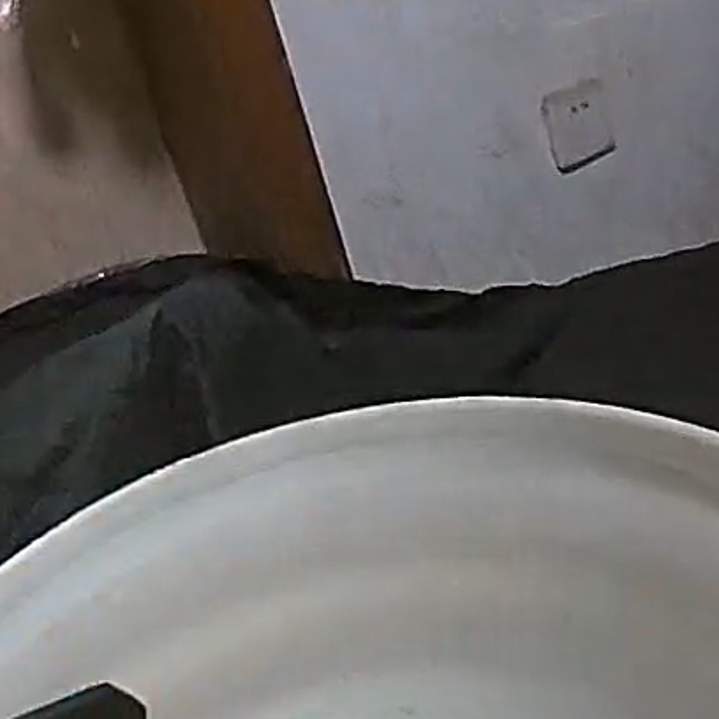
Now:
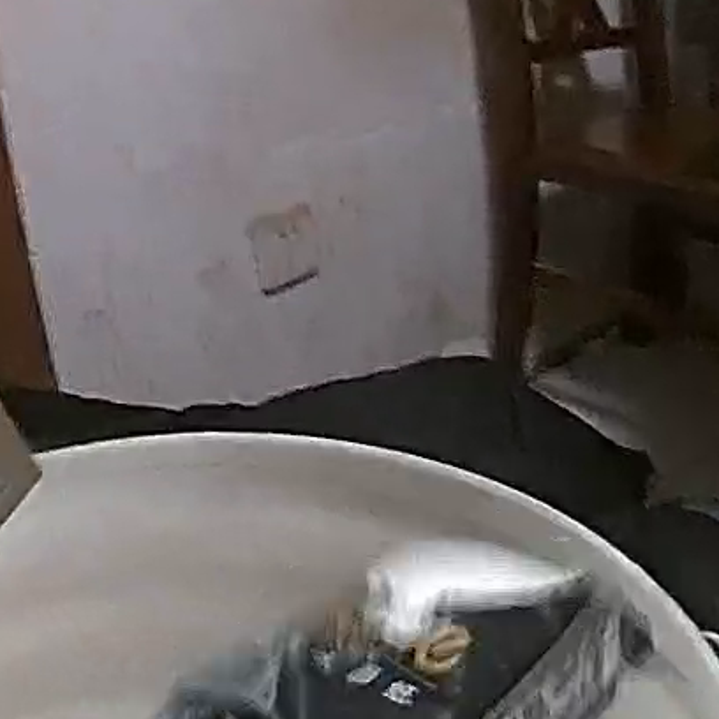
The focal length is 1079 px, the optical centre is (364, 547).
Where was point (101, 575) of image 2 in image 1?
[370, 542]
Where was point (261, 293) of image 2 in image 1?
[557, 171]
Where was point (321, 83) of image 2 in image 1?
out of view
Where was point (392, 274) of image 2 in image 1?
[688, 144]
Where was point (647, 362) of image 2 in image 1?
out of view
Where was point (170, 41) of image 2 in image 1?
out of view
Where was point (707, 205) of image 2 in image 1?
out of view
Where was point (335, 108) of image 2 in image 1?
out of view
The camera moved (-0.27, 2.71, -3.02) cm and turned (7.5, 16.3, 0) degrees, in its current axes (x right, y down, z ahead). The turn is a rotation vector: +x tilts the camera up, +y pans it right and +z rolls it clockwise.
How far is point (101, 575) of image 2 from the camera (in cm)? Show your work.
Same point in image 1: (370, 542)
Lens distortion: small
Without the rotation = (370, 542) rotated by (-7.5, -16.3, 0) degrees = (53, 688)
Parallax in y = 688 - 575 = 113 px
Pixels from centre = 688 - 547 = 141 px
Depth = (focal length * move down - pixels from centre * move ahead) / parallax = (1079 * 2.71 - 141 * (-3.02)) / 113 = (2924.09 - (-425.82)) / 113 = 3349.91 / 113 = 29.6 cm
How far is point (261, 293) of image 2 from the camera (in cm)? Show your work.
Same point in image 1: (557, 171)
Lens distortion: too large to triangulate
Depth by eye ~ 121.4 cm
